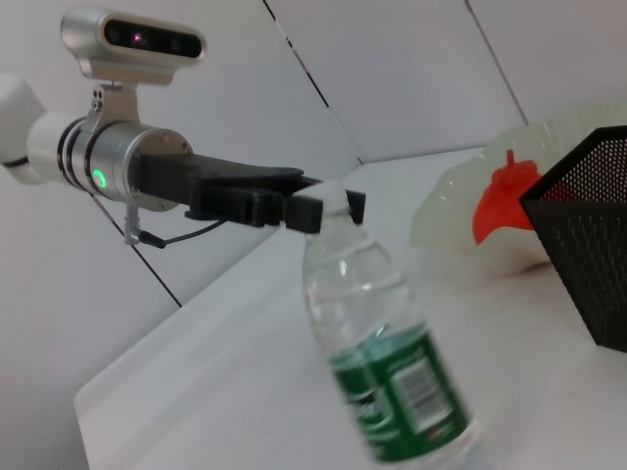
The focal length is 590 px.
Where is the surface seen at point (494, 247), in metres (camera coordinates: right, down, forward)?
(0.128, 0.008, 0.437)

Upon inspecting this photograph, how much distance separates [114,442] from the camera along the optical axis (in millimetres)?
642

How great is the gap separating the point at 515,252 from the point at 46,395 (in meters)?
0.722

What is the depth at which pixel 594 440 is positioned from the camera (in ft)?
1.014

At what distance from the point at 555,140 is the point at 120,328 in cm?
66.9

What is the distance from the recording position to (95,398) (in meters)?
0.795

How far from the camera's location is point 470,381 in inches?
15.81

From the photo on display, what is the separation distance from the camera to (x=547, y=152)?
56.2 centimetres

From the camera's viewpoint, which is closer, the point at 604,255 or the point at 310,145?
the point at 604,255

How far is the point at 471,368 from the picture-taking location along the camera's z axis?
0.412 metres

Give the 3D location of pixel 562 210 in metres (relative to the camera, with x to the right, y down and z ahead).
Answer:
(0.124, -0.014, 0.306)

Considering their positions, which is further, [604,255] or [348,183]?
[348,183]

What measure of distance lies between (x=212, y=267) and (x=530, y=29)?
58.9 centimetres

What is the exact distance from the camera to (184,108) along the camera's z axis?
3.040 feet

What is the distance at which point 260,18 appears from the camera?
96.8cm

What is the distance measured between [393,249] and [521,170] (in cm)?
22.0

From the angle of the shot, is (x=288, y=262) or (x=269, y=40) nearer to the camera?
(x=288, y=262)

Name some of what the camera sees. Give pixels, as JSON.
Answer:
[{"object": "bottle", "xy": [387, 373]}]
